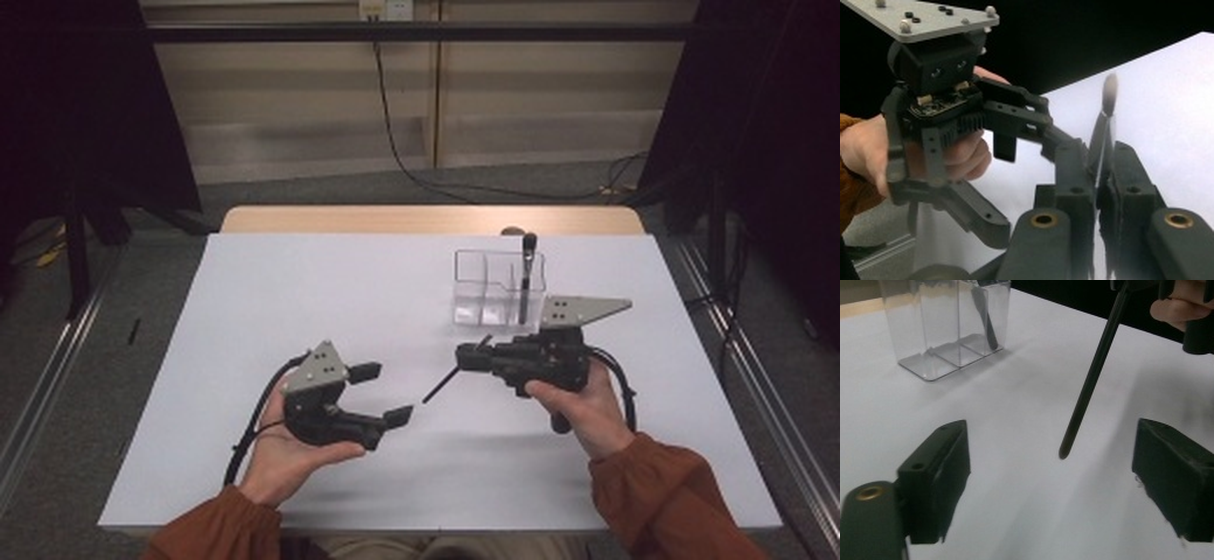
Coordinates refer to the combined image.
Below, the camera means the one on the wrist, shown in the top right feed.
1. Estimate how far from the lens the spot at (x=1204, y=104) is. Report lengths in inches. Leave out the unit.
14.4
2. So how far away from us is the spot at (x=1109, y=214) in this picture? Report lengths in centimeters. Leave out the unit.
8.2
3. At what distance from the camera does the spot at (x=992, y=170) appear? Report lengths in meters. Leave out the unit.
0.394
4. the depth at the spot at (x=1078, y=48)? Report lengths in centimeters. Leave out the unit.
86.8
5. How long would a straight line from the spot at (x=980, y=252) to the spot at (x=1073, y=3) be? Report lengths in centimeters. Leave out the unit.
70.4
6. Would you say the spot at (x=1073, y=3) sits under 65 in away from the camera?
Yes
